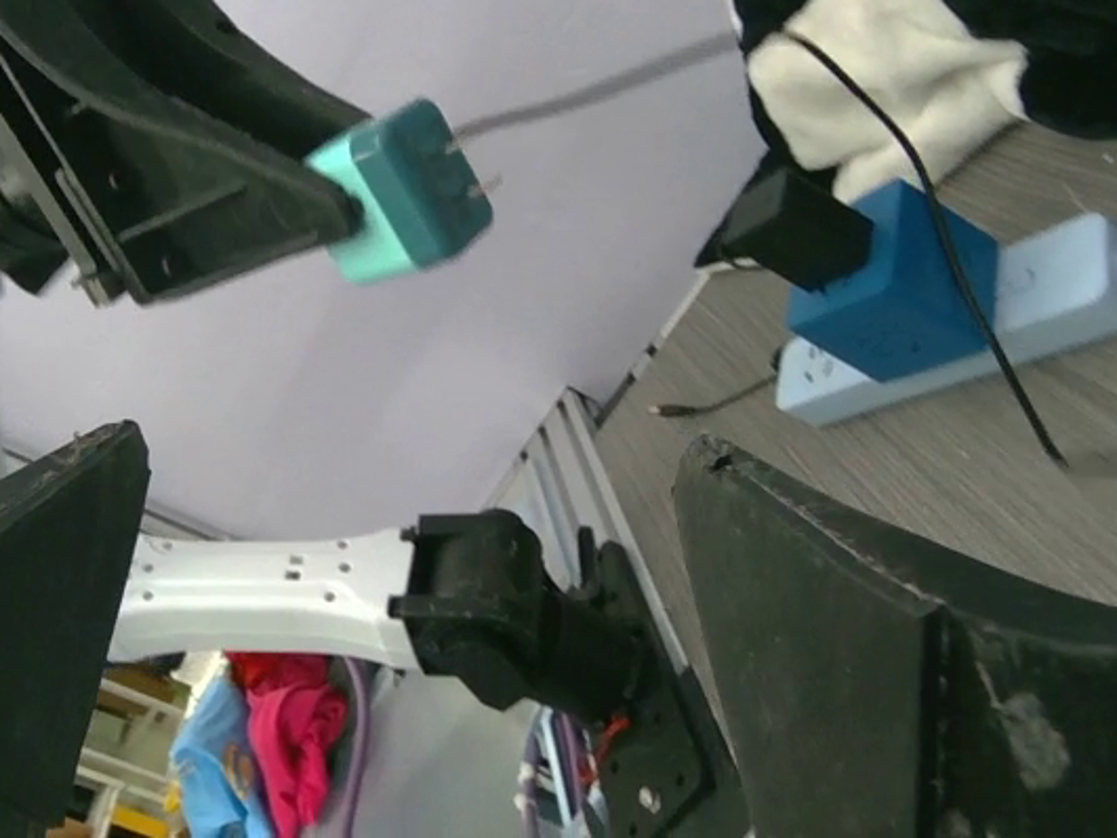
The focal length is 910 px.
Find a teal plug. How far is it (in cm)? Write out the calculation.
Location: (394, 163)
Edge pixels: (364, 122), (426, 267)
Apparent size = sqrt((426 - 364)^2 + (267 - 122)^2) = 158 px
Real size ≈ 4.1 cm
Distance = focal length * real size / apparent size = 910 * 4.1 / 158 = 23.6 cm
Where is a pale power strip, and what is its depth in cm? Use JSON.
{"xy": [1069, 300], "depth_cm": 35.0}
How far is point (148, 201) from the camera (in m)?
0.277
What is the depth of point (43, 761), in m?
0.111
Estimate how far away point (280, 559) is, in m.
0.511
